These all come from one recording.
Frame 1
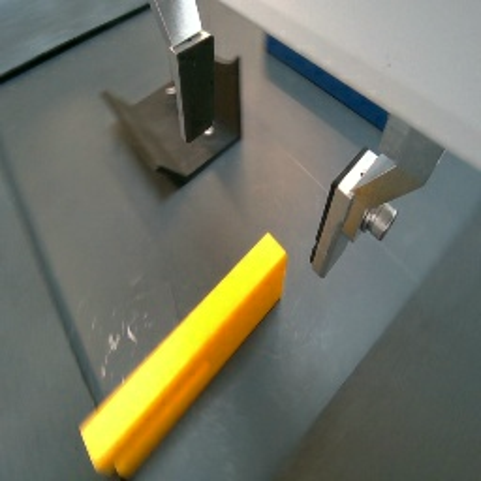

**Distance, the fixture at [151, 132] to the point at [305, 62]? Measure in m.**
The straight-line distance between the fixture at [151, 132] and the point at [305, 62] is 0.202m.

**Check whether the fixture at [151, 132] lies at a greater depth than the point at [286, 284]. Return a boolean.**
true

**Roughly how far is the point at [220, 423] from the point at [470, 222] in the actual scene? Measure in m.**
The vector from the point at [220, 423] to the point at [470, 222] has a length of 0.256m.

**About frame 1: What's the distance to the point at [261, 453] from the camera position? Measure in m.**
The distance between the lens and the point at [261, 453] is 0.202m.

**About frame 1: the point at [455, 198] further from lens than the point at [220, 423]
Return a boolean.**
true

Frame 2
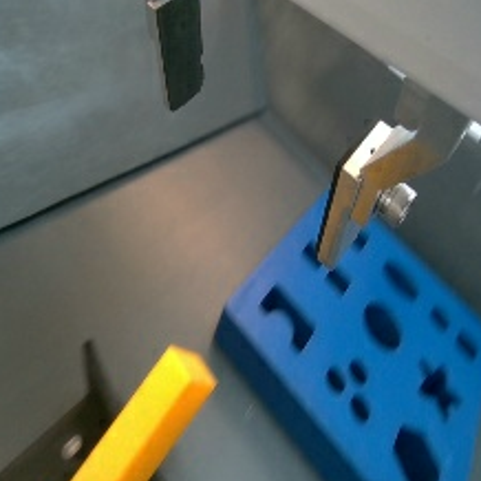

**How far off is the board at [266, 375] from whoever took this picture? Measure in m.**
The range from the camera to the board at [266, 375] is 0.316m.

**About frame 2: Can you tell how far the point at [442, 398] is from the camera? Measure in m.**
The photo places the point at [442, 398] at a depth of 0.352m.

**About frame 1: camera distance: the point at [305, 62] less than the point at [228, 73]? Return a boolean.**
false

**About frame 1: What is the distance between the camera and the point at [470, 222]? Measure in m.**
The distance from the camera to the point at [470, 222] is 0.265m.

